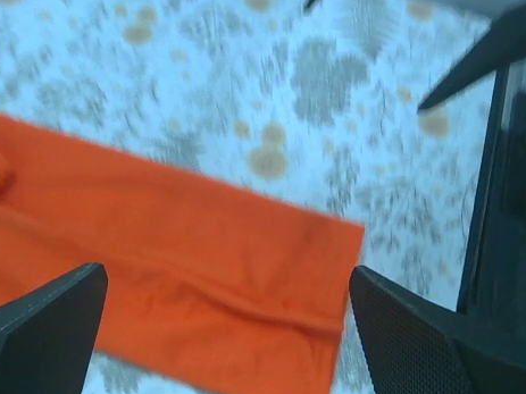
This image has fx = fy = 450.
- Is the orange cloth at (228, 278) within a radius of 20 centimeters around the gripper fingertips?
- No.
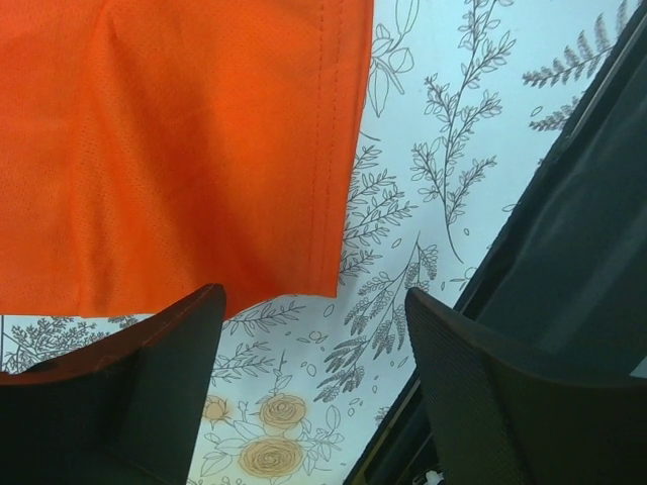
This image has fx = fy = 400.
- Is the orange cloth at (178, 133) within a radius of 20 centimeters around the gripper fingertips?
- Yes.
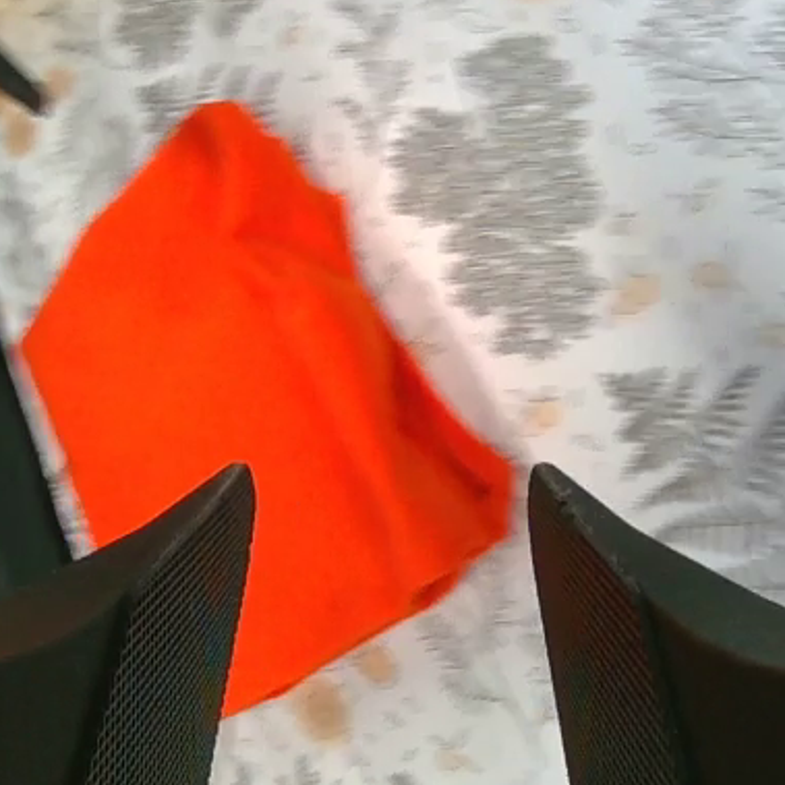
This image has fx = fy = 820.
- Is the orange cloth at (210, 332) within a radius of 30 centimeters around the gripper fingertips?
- Yes.
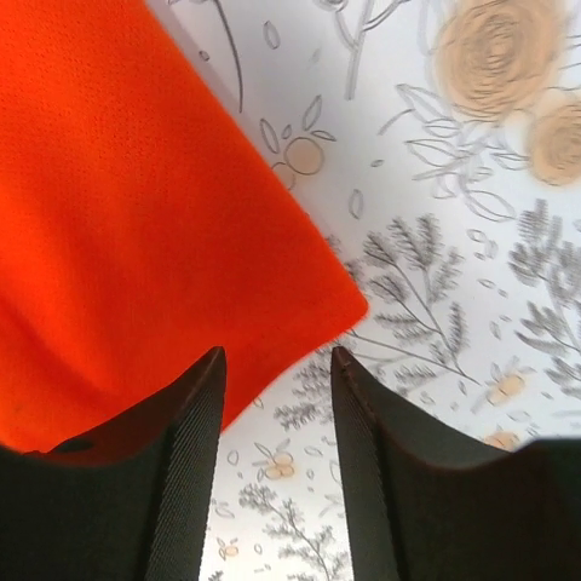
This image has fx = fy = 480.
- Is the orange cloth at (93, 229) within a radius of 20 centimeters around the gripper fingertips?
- Yes.
